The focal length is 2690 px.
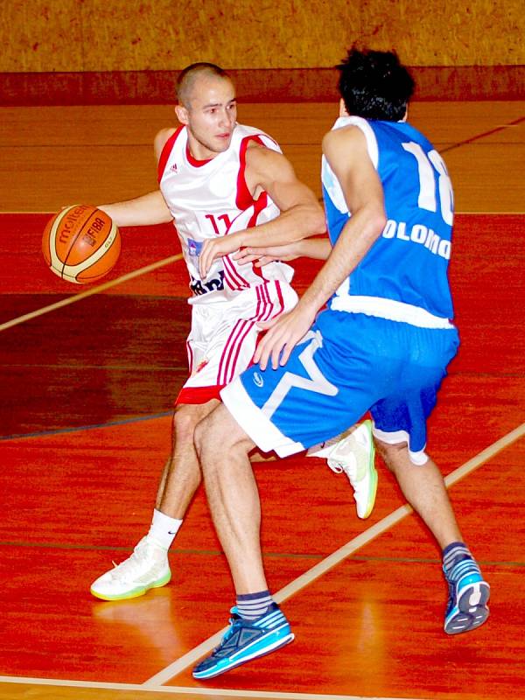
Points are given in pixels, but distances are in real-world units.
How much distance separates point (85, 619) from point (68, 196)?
1505 centimetres

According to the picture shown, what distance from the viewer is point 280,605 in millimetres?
7923

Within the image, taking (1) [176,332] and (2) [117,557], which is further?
(1) [176,332]

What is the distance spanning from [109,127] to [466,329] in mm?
17466

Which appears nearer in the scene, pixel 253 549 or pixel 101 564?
pixel 253 549

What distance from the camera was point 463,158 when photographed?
25.3 meters

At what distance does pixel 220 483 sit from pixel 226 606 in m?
1.08

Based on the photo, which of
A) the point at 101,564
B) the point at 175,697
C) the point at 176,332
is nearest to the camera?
the point at 175,697

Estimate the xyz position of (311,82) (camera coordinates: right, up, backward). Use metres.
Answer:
(0.70, 3.81, -38.33)

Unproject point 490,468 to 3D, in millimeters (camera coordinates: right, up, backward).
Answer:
(875, -455, -10321)

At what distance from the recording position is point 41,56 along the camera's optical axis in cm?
4105

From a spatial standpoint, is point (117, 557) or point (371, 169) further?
point (117, 557)

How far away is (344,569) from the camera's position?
846cm

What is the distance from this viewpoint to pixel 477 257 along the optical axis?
58.0 ft

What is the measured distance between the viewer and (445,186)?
7.20 metres

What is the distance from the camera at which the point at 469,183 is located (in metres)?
23.2

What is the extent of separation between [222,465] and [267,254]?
1.42 m

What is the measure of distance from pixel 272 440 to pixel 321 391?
0.18m

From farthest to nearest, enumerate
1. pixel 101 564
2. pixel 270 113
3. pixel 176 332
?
pixel 270 113
pixel 176 332
pixel 101 564

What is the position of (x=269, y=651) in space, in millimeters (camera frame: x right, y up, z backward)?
(19, -784, -6993)

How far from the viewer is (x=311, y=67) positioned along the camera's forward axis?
40.3m

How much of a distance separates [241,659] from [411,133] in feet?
4.97

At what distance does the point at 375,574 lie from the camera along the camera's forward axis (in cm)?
836
